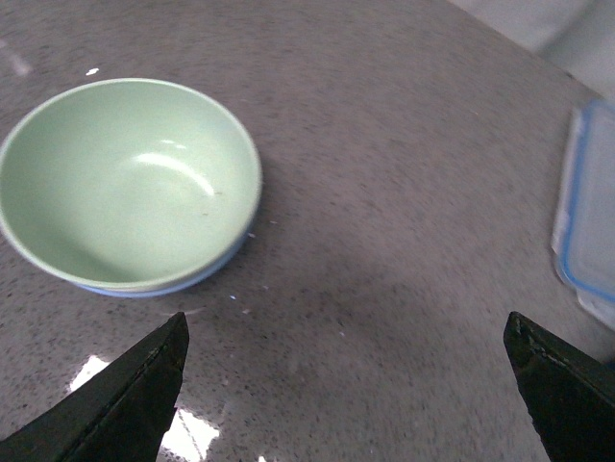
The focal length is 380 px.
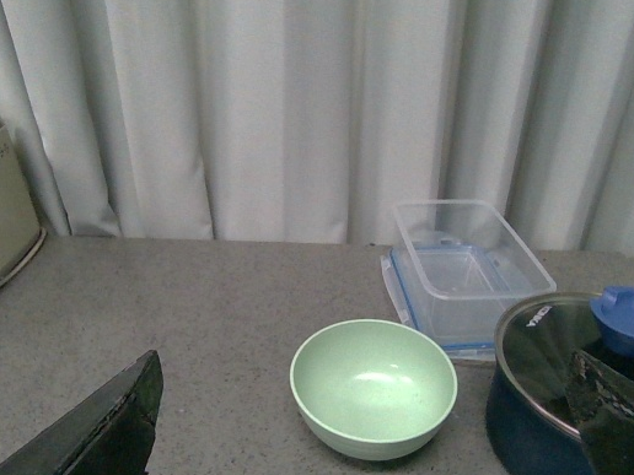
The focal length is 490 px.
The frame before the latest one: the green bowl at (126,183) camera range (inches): 10.4
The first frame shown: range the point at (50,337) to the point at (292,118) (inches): 9.2
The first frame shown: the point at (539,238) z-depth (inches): 12.7
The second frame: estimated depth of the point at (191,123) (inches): 24.0
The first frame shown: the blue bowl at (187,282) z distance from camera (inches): 8.1
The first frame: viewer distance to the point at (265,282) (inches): 10.7
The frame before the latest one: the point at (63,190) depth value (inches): 9.1
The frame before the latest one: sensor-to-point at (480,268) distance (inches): 12.0
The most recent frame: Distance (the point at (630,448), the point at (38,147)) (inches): 27.8
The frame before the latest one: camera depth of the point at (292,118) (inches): 12.6
